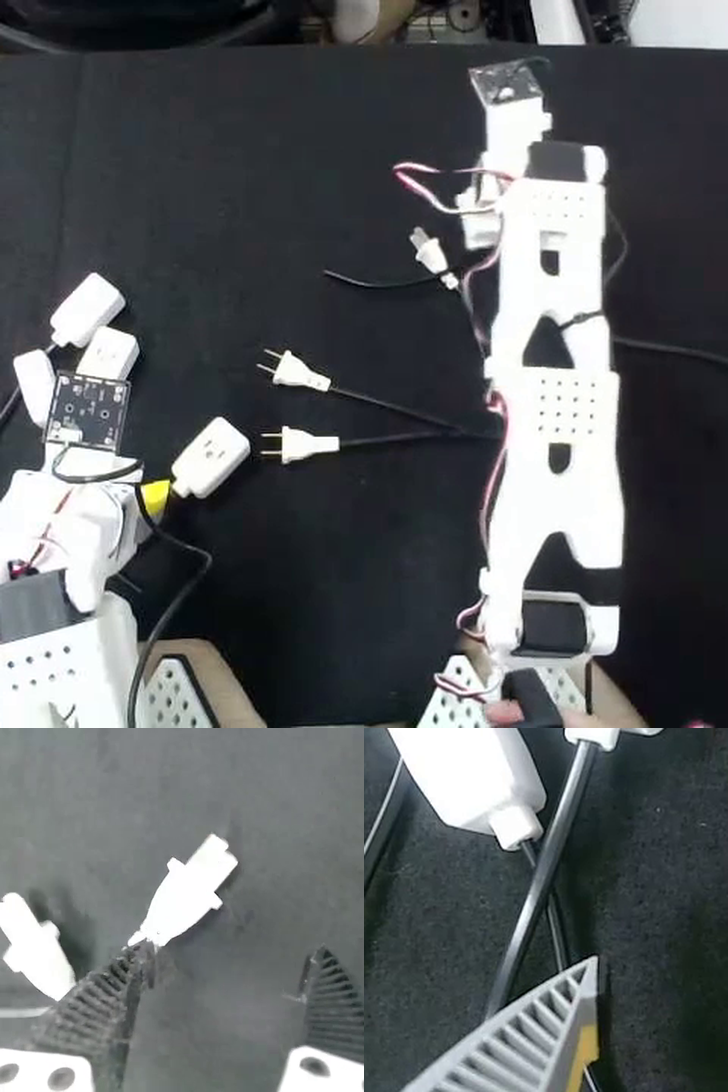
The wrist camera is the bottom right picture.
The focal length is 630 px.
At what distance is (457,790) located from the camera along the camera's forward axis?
13.9 cm

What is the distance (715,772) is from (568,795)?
3.5 centimetres

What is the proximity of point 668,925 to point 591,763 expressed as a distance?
0.136ft

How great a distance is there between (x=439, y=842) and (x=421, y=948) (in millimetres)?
28

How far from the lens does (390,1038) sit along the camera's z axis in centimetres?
16.9

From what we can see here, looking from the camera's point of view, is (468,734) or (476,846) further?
(476,846)

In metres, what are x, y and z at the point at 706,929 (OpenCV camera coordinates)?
(0.036, 0.005, 0.140)

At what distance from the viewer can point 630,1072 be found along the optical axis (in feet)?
0.473

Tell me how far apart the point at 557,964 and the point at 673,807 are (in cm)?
4.7

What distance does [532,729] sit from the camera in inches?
6.37

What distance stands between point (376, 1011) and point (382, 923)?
0.022 metres

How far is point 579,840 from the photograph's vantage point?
15.4cm

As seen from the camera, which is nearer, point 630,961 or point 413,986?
point 630,961

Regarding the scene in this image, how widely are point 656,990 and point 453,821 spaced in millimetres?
59

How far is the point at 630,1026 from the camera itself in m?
0.145

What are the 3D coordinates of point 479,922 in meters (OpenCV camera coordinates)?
(-0.016, 0.003, 0.162)

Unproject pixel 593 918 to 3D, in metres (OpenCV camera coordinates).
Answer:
(0.011, 0.002, 0.151)

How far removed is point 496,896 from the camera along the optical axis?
0.529ft

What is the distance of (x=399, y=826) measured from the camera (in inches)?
6.85

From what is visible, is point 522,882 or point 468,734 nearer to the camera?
point 468,734

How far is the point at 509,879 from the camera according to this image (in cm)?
16.0
